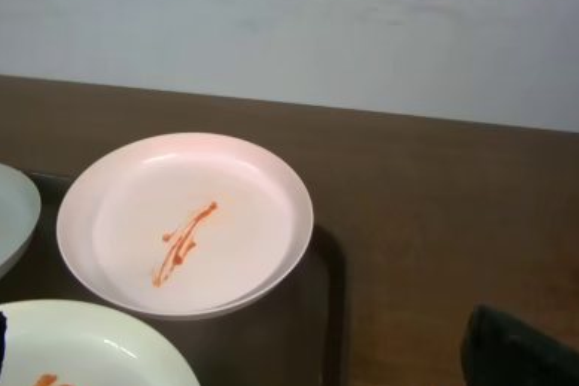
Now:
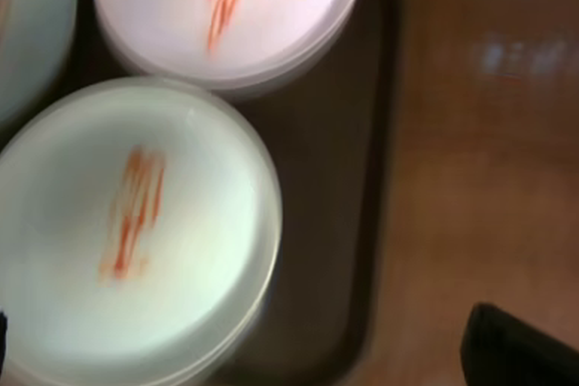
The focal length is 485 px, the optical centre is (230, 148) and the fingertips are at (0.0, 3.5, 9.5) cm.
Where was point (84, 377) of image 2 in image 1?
out of view
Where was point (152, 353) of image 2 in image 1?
out of view
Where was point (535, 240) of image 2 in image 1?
out of view
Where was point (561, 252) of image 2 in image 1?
out of view
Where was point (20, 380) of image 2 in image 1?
out of view
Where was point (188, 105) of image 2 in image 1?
[120, 332]
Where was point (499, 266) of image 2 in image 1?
out of view
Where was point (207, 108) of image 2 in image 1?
[141, 336]
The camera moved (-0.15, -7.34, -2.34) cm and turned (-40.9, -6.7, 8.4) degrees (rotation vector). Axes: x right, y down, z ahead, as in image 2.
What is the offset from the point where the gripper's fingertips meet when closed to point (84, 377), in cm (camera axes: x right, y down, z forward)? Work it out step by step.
Same point in image 1: out of view, so can't triangulate
Depth by eye: about 26.9 cm
Right of the camera = (x - centre x) * depth / focal length = (84 - 230) * 26.9 / 485 = -8.1 cm
Down from the camera = (y - centre y) * depth / focal length = (377 - 148) * 26.9 / 485 = 12.7 cm
Offset = (right, down, depth) - fingertips = (-8.1, 12.7, 26.9) - (0.0, 3.5, 9.5) = (-8.1, 9.2, 17.4) cm
Between the fingers? no
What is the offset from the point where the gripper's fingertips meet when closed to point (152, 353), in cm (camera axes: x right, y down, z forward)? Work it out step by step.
Same point in image 1: out of view, so can't triangulate
Depth by eye: about 27.5 cm
Right of the camera = (x - centre x) * depth / focal length = (152 - 230) * 27.5 / 485 = -4.4 cm
Down from the camera = (y - centre y) * depth / focal length = (353 - 148) * 27.5 / 485 = 11.6 cm
Offset = (right, down, depth) - fingertips = (-4.4, 11.6, 27.5) - (0.0, 3.5, 9.5) = (-4.4, 8.1, 18.0) cm
Between the fingers? no
